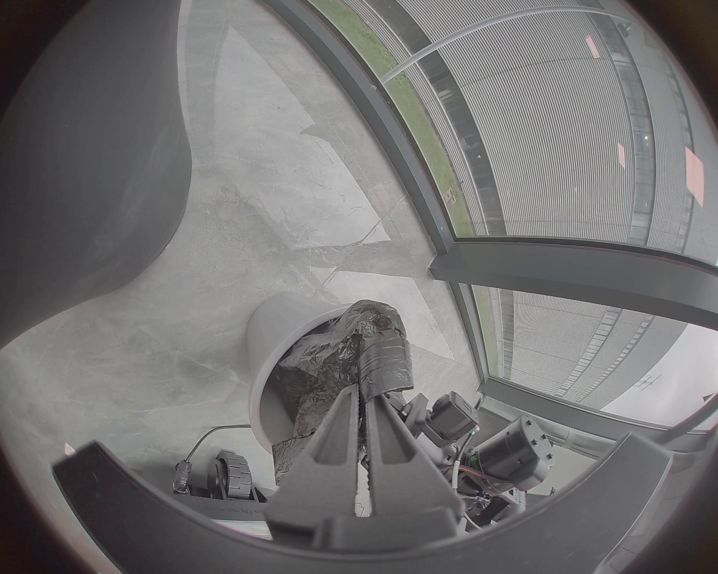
1. I'd like the distance from the camera to pixel 244,441. Measure in centimeters. Round it. Return JSON.
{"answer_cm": 36}
2. I'd like the distance from the camera to pixel 522,279. Measure in centimeters. Round it. Return JSON.
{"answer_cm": 44}
3. I'd like the distance from the camera to pixel 315,202. Measure in centimeters. Round it. Return JSON.
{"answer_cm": 40}
4. I'd like the distance from the camera to pixel 296,179. Measure in centimeters. Round it. Return JSON.
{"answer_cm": 37}
5. I'd like the distance from the camera to pixel 288,198. Measure in centimeters. Round it. Return JSON.
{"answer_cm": 37}
6. I'd like the distance from the camera to pixel 224,345. Measure in centimeters. Round it. Return JSON.
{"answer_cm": 33}
7. How far away from the viewer does pixel 344,276 sit? Measure in centimeters. Round it. Return JSON.
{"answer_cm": 48}
8. How far is pixel 288,198 away from pixel 296,179? Measure in centimeters. Round it. Return JSON.
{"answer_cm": 5}
